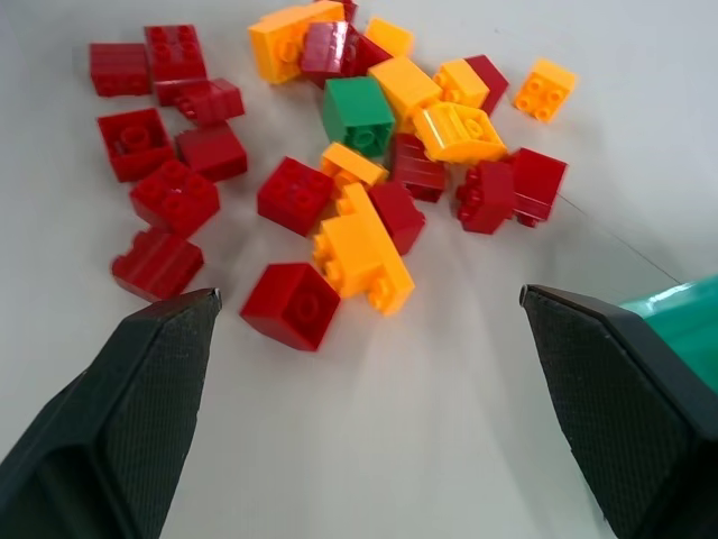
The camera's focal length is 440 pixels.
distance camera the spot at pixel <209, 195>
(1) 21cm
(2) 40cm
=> 1
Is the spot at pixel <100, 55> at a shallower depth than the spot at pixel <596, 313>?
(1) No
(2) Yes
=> 1
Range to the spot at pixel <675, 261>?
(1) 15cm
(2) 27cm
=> 2
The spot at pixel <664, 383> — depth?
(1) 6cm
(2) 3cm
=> 1
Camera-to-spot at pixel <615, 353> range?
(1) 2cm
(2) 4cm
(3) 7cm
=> 3
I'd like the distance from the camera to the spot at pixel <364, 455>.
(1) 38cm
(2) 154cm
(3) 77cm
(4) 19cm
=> 4
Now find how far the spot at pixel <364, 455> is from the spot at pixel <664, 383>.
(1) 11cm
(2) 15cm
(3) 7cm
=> 2
